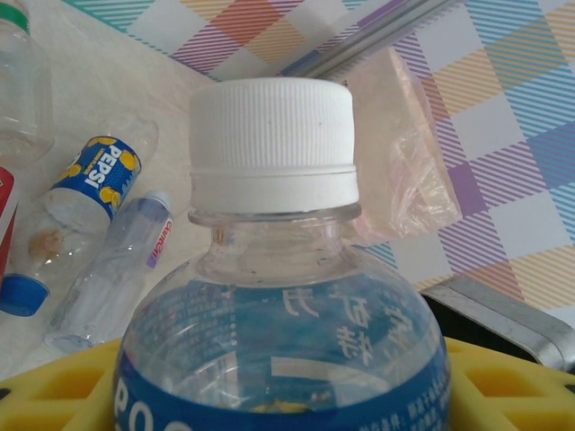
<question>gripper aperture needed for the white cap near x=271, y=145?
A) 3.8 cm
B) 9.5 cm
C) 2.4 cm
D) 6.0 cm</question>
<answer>A)</answer>
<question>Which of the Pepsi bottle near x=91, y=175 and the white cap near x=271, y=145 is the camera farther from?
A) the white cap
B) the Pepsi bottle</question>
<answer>B)</answer>
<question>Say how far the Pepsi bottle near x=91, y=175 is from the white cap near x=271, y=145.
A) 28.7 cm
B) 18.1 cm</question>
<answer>A)</answer>
